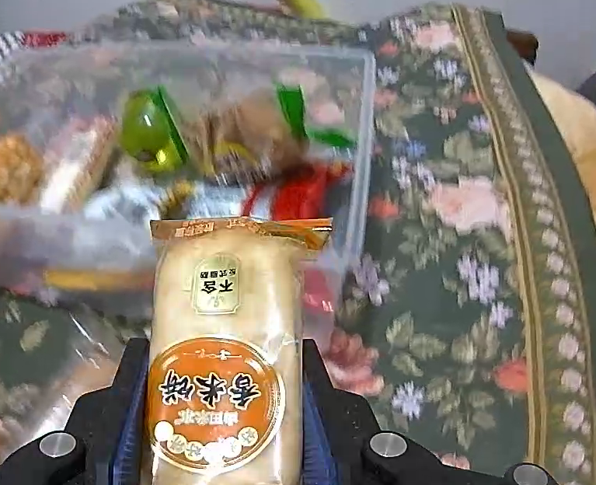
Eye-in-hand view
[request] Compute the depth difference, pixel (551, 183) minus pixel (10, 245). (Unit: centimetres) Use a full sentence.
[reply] The depth of pixel (551, 183) minus the depth of pixel (10, 245) comes out to 9.3 centimetres.
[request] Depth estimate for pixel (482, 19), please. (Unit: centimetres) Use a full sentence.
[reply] From the look of it, pixel (482, 19) is 48.3 centimetres from the camera.
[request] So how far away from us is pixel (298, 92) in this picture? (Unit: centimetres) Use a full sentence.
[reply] The camera is separated from pixel (298, 92) by 20.8 centimetres.
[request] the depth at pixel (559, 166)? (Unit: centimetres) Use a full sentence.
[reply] From the look of it, pixel (559, 166) is 29.8 centimetres from the camera.
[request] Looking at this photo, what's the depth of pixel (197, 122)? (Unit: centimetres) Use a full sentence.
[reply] The camera's distance to pixel (197, 122) comes out to 23.4 centimetres.
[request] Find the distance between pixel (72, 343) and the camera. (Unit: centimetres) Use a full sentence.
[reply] Looking through the camera, pixel (72, 343) is about 20.8 centimetres away.
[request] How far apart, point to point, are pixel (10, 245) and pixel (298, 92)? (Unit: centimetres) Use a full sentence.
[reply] A string stretched from pixel (10, 245) to pixel (298, 92) would measure 15.0 centimetres.
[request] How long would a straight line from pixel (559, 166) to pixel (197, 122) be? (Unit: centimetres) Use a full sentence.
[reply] Between pixel (559, 166) and pixel (197, 122), the distance is 24.4 centimetres.
